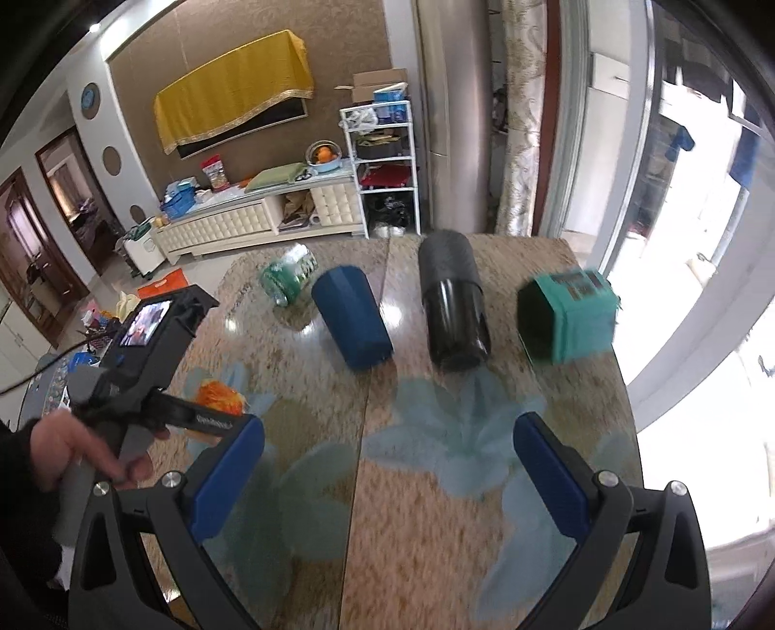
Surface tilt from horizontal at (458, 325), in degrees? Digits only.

14

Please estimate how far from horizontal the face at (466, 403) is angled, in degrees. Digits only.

0

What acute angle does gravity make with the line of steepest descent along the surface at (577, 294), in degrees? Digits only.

89

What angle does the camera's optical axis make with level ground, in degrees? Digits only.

49

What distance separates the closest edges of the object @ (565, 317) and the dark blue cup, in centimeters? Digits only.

15

